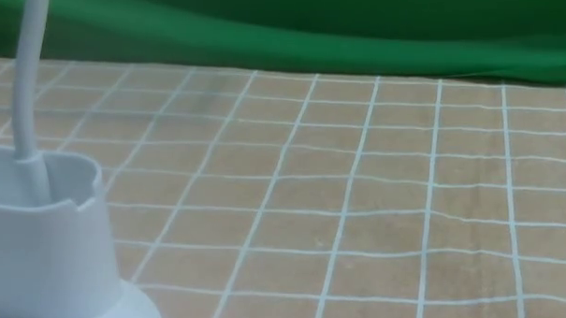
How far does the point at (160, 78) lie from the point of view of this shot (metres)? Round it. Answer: 0.69 metres
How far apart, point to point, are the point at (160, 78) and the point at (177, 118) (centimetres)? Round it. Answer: 8 centimetres
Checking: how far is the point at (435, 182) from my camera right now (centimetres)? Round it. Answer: 52 centimetres
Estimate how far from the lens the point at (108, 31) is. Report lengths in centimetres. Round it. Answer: 71 centimetres
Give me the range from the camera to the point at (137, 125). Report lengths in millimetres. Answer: 616 millimetres
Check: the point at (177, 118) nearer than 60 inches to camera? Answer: yes
